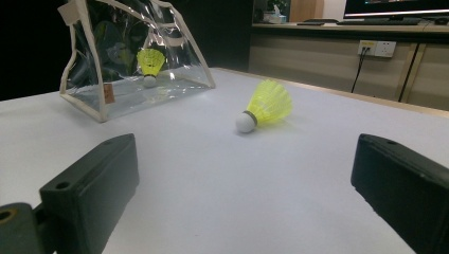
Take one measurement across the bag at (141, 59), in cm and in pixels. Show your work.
Actual size ≈ 26.0 cm
Endpoints: (69, 61), (204, 58)
Size in the image = √((204 - 69)² + (61 - 58)²) = 135 px
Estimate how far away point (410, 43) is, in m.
1.201
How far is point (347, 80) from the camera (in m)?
1.434
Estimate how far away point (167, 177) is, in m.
0.234
